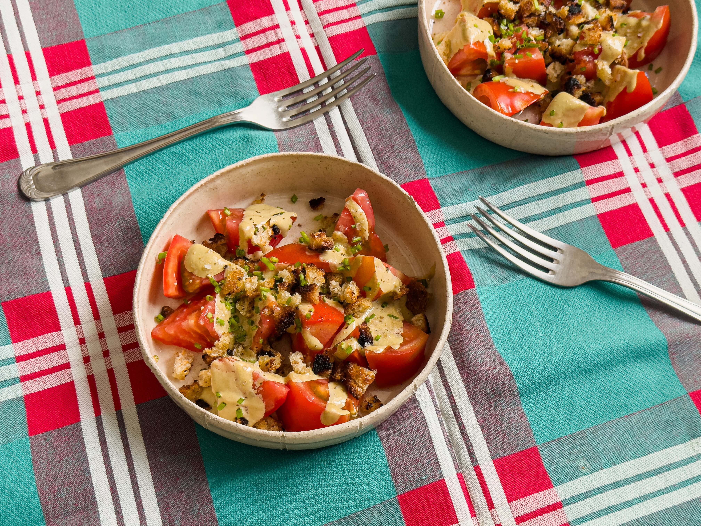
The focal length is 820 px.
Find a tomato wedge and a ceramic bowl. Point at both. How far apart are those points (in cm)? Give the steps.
Tomato wedge: pixel (310, 406), depth ≈ 38.8 cm
Ceramic bowl: pixel (280, 189), depth ≈ 45.6 cm
Offset in the image plane ≈ 11.0 cm
Depth offset = 45.6 − 38.8 = 6.8 cm
Distance = √(offset in the image plane² + depth offset²) = √(11.0² + 6.8²) = 12.9 cm
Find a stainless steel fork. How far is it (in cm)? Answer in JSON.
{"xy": [251, 114], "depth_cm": 48.6}
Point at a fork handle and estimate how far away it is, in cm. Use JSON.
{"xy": [106, 160], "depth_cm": 46.6}
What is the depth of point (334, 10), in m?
0.518
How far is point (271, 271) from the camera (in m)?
0.420
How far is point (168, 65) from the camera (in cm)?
49.8
